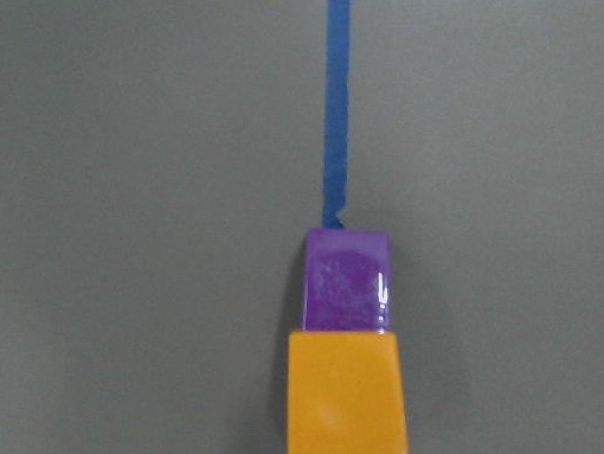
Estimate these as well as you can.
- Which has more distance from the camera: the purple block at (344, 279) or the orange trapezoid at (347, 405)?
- the purple block
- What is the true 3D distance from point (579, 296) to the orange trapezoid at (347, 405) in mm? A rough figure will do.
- 128 mm
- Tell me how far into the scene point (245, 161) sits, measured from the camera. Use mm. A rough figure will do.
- 230 mm
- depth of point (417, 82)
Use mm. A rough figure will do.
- 231 mm
